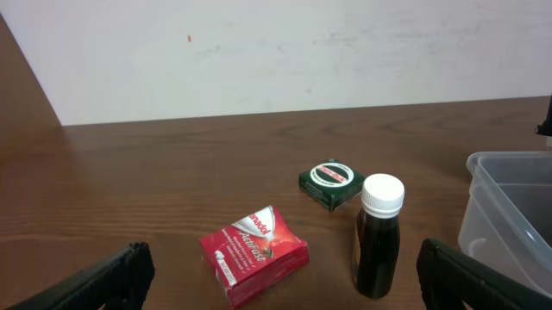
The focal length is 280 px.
Moving the small dark bottle at (376,244) the least distance sideways to touch a side border, which border, right or left, would it touch?
=> right
Suppose a robot drags the container at (504,238) a little to the right. Relative to the image, is that away from the centre or toward the centre?
=> away from the centre
